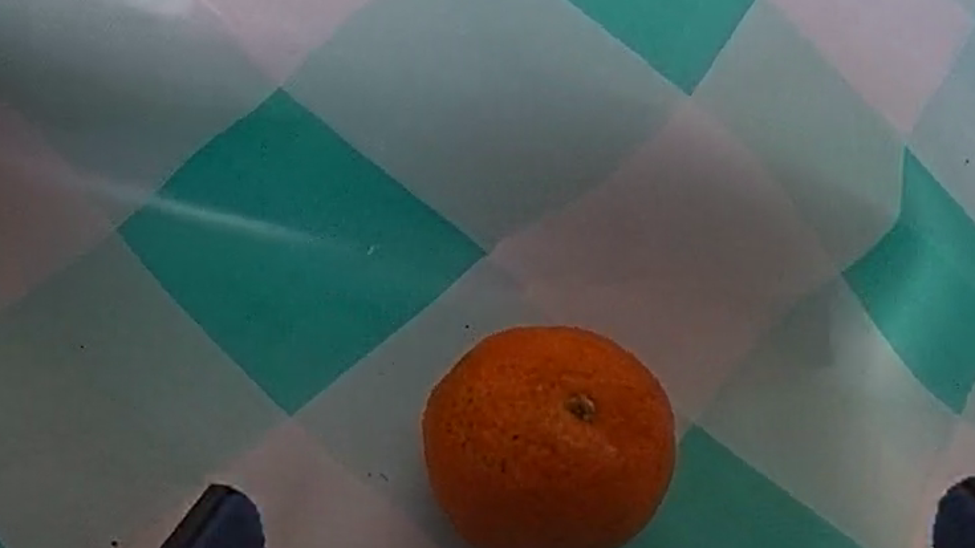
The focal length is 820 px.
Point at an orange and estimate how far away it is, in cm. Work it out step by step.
Pixel: (551, 429)
Edges: (423, 448), (675, 448)
Size in the image = 675 - 423 = 252 px
True size: about 4.0 cm
Distance = focal length * true size / size in the image = 820 * 4.0 / 252 = 13.0 cm
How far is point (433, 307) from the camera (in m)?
0.160
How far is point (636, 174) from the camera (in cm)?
15.9
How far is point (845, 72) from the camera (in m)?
0.204
